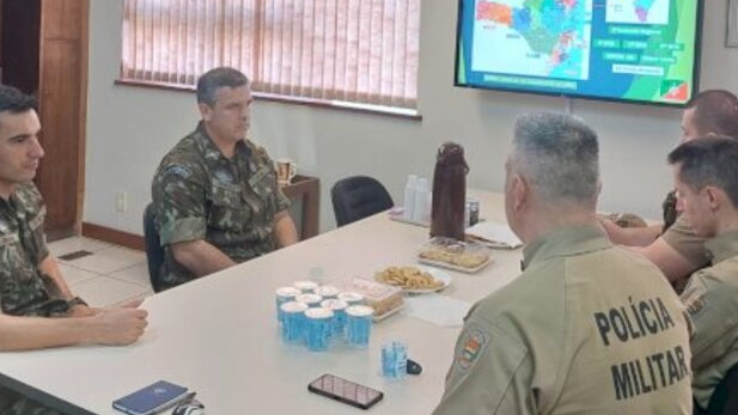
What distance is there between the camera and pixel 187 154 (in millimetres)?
3336

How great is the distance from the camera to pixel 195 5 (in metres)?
5.62

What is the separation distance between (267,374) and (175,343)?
0.29m

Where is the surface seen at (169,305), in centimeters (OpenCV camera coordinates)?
(-55, 27, 258)

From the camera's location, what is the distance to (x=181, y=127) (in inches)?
229

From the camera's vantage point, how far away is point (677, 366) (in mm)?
1643

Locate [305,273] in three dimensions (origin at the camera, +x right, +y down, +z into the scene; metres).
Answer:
(-0.20, 0.21, 2.93)

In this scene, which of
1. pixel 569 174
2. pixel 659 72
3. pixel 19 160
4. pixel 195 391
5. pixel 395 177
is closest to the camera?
pixel 569 174

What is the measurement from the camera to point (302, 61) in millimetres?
5241

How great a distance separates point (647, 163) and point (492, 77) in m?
0.82

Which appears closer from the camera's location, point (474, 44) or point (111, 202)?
point (474, 44)

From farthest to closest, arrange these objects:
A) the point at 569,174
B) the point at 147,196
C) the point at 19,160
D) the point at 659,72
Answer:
1. the point at 147,196
2. the point at 659,72
3. the point at 19,160
4. the point at 569,174

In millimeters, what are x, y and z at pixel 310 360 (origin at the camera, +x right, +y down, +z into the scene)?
(-141, 365, 2245)

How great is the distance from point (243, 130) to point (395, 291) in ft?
3.66

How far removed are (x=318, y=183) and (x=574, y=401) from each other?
3.79 metres

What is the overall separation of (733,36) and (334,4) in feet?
6.94

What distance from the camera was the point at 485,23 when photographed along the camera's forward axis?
4416 mm

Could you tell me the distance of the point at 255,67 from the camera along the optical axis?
17.9 ft

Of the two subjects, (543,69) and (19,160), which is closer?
(19,160)

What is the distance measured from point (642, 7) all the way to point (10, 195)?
273 cm

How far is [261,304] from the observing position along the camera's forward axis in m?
2.63

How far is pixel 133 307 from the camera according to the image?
2454 mm

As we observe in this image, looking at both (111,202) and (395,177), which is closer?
(395,177)
